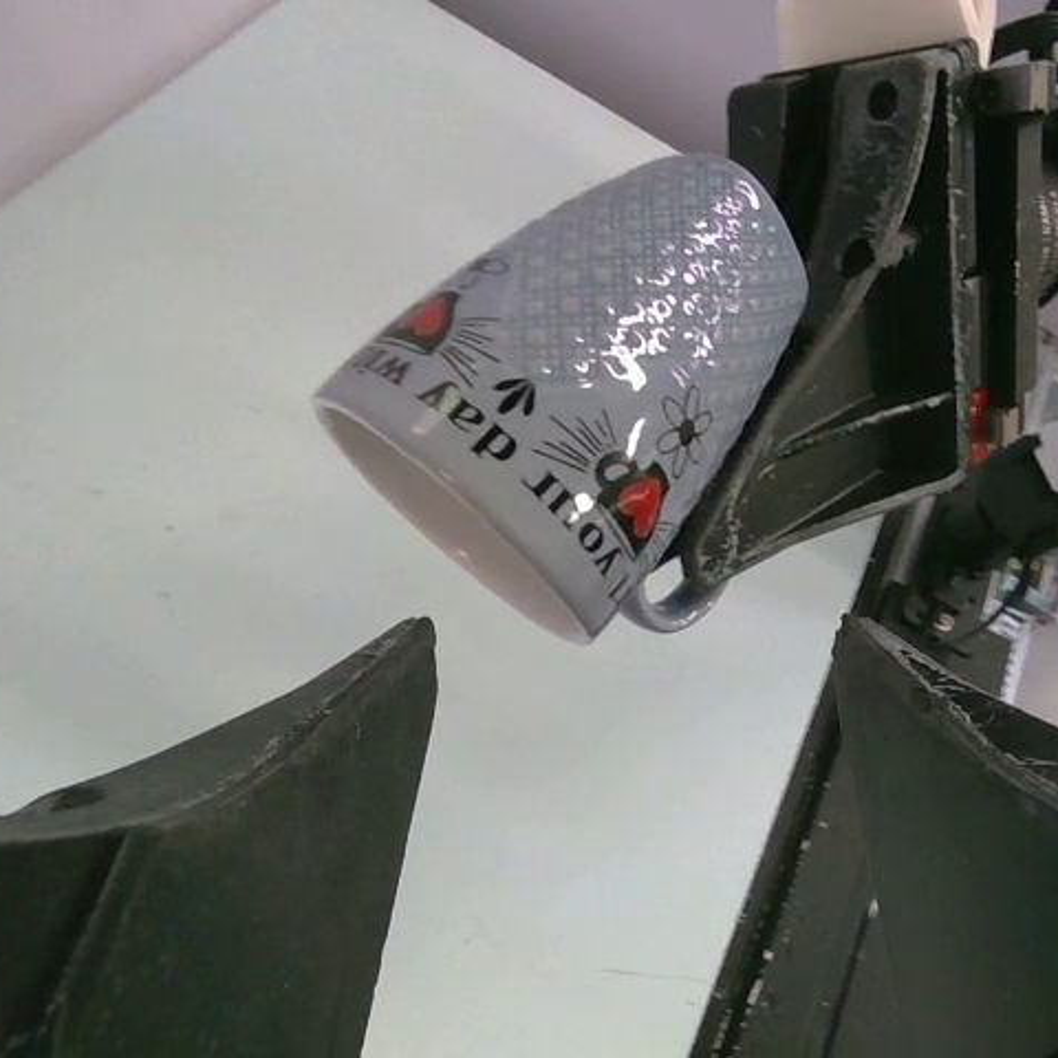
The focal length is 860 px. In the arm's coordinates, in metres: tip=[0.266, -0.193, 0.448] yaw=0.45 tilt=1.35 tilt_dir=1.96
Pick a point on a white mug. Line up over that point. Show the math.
White mug: at (545, 413)
Where the gripper would land: (442, 872)
Error right in the image ≈ -0.019 m, after correcting for the viewing angle (in raw pixels, the point is right of the landing spot)
Error up in the image ≈ 0.034 m
Image right, in the arm's axes = (cos(yaw), sin(yaw)) = (cos(0.45), sin(0.45)) = (0.900, 0.435)
Image up, in the arm's axes = (-sin(yaw), cos(yaw)) = (-0.435, 0.900)
Move = error right × image right + error up × image up = -0.019 × (0.900, 0.435) + 0.034 × (-0.435, 0.900) = (-0.032, 0.022) m
Goal = tip + move = (0.266, -0.193) + (-0.032, 0.022) = (0.234, -0.171) m
Distance to move = √((-0.032)² + 0.022²) = 0.039 m
Lined up already (within 0.02 m)? 0.039 ≥ 0.02, so no
